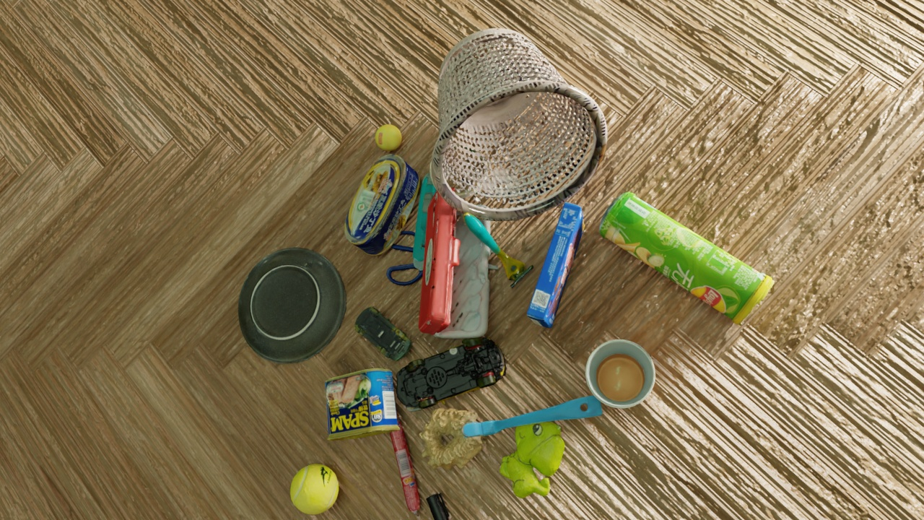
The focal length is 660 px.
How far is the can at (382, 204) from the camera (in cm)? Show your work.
Opposite edges: (405, 161), (360, 249)
Actual size across the line of sight: about 14.6 cm
Apparent size = sqrt((405 - 360)^2 + (249 - 161)^2) = 99 px
Distance = focal length * actual size / apparent size = 660 * 14.6 / 99 = 97.3 cm
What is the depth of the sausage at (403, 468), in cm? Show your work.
Opposite edges: (397, 430), (416, 514)
Actual size across the line of sight: about 11.8 cm
Apparent size = sqrt((416 - 397)^2 + (514 - 430)^2) = 86 px
Distance = focal length * actual size / apparent size = 660 * 11.8 / 86 = 90.6 cm
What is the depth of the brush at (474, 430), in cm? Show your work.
Opposite edges: (423, 431), (601, 414)
Actual size across the line of sight: about 23.3 cm
Apparent size = sqrt((601 - 423)^2 + (431 - 414)^2) = 179 px
Distance = focal length * actual size / apparent size = 660 * 23.3 / 179 = 85.9 cm
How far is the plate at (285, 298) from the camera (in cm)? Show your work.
Opposite edges: (292, 247), (292, 363)
Actual size across the line of sight: about 17.4 cm
Apparent size = 363 - 247 = 116 px
Distance = focal length * actual size / apparent size = 660 * 17.4 / 116 = 99.0 cm
